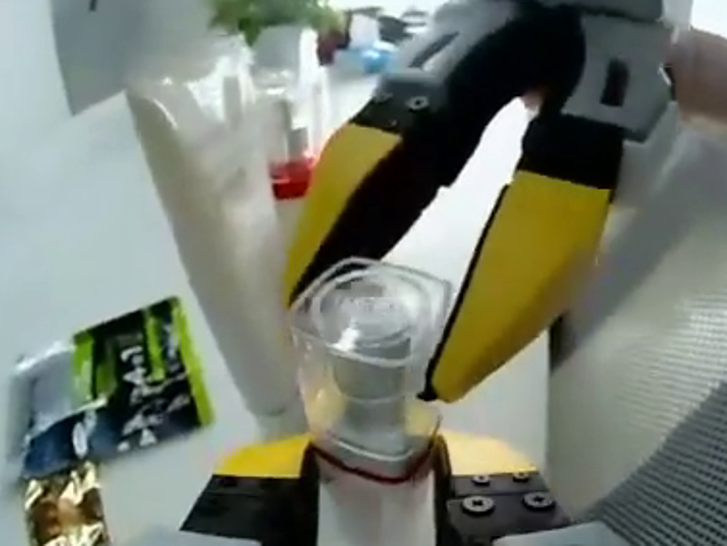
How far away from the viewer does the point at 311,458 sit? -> 3.9 inches.
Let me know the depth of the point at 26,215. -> 16.8 inches.
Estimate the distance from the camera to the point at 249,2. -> 31.8 inches.
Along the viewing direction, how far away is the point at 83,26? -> 79.0 inches.
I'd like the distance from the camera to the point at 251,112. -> 5.1 inches.
